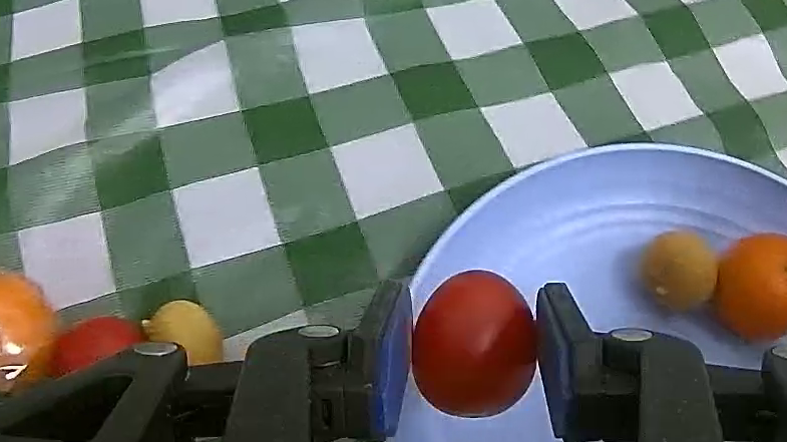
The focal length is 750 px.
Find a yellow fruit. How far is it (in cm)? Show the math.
Position in the image: (679, 263)
Edge pixels: (678, 231), (678, 310)
Size in pixels = 310 - 231 = 79 px
Actual size ≈ 2.6 cm
Distance from the camera = focal length × actual size / size in pixels = 750 × 2.6 / 79 = 24.7 cm
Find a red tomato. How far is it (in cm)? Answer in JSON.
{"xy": [473, 353], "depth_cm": 13.2}
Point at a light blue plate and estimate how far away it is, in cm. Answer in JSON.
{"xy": [578, 217], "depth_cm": 25.5}
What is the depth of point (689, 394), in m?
0.08
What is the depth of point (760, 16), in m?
0.35
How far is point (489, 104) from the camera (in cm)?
29.0
